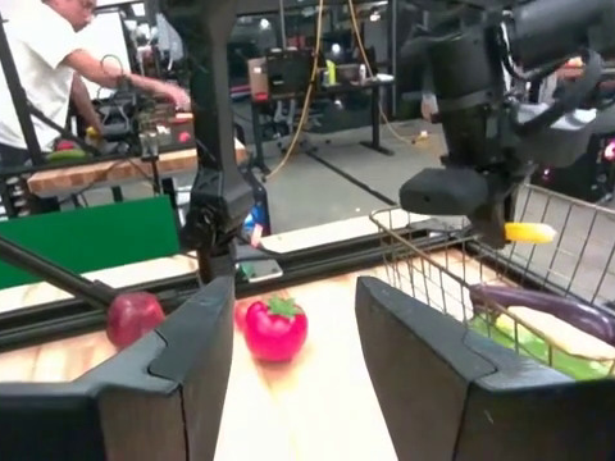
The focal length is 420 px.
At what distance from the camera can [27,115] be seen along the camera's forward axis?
136.8 cm

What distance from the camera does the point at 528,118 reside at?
35.2cm

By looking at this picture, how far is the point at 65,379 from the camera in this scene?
43.5cm

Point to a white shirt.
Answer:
(50, 63)

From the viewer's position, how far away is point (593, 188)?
2780mm

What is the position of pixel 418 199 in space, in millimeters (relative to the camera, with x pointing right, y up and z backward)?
(92, 27, -363)

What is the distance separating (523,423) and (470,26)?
14.48 inches

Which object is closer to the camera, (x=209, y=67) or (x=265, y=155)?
(x=209, y=67)

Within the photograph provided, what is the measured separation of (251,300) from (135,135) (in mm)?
1100

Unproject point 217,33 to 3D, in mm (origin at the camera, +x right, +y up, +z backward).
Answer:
(-101, 219, -453)

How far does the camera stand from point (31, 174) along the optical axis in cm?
137.5

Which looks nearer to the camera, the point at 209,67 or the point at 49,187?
the point at 209,67

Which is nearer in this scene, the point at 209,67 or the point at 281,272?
the point at 209,67

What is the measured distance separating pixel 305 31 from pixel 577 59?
3.83 meters

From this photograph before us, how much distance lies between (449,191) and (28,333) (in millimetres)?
508

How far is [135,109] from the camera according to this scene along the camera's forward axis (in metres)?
1.41

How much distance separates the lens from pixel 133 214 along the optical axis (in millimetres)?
1289

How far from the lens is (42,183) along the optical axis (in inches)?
53.00
